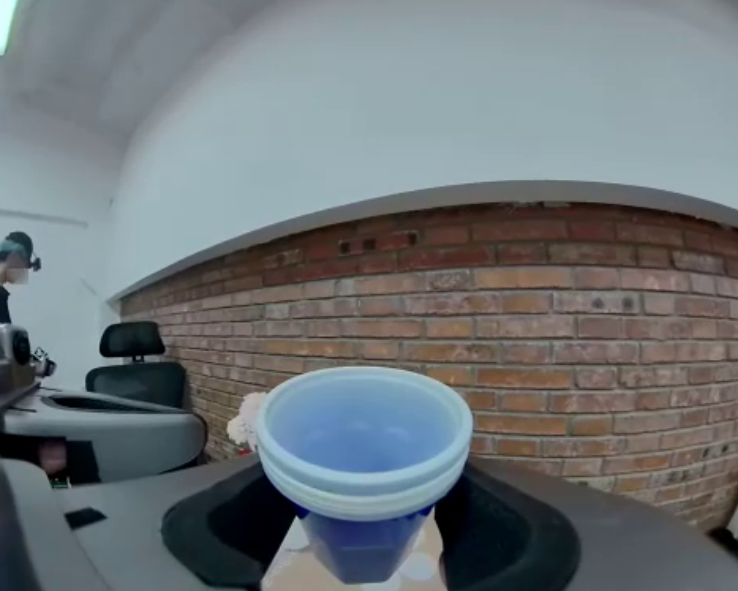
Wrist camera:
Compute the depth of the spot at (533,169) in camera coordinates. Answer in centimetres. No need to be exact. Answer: 40cm
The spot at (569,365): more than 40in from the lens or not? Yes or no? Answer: no
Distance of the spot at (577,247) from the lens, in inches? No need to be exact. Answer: 18in
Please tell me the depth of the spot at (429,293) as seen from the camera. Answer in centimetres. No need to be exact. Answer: 59cm
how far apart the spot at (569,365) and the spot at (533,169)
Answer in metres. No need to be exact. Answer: 0.43m
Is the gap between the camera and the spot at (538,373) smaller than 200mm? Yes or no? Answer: no
